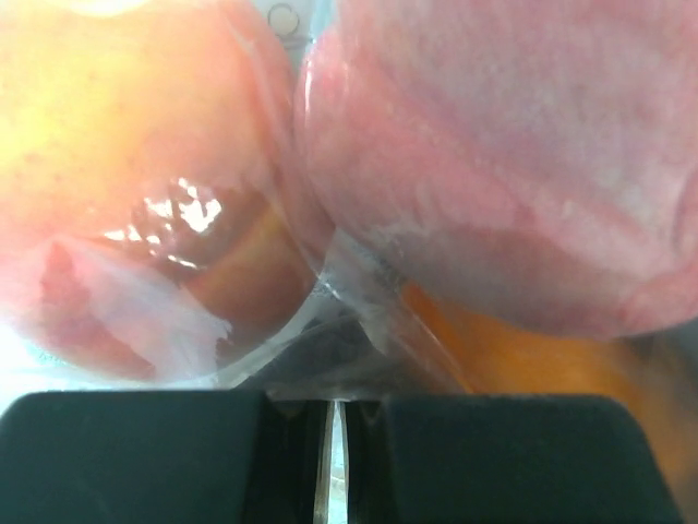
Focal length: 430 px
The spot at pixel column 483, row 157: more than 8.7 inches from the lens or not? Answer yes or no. no
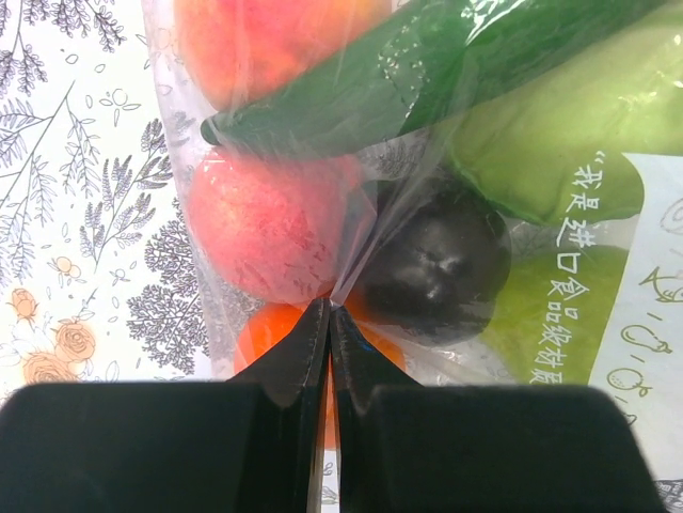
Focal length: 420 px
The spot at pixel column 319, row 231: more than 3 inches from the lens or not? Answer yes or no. yes
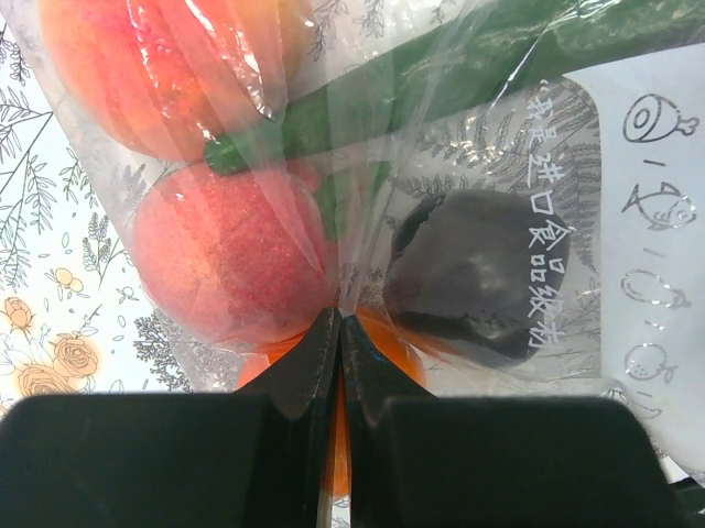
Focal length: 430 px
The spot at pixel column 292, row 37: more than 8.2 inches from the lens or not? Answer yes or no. no
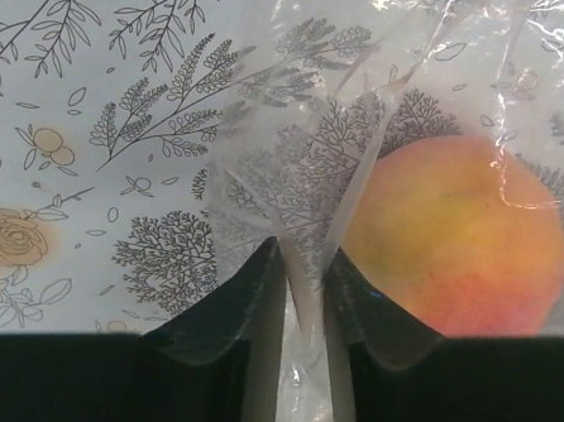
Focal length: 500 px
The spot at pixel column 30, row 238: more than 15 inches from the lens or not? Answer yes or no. no
